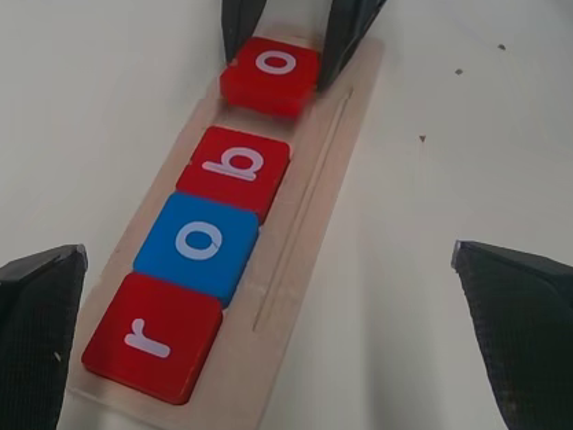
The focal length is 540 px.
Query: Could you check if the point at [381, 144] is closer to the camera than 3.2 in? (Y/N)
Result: N
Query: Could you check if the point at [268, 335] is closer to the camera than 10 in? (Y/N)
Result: Y
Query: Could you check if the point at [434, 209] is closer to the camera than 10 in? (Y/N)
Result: Y
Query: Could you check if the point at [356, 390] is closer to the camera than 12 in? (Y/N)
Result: Y
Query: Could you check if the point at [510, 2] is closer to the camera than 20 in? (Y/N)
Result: Y
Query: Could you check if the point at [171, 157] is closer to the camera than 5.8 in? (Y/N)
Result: N
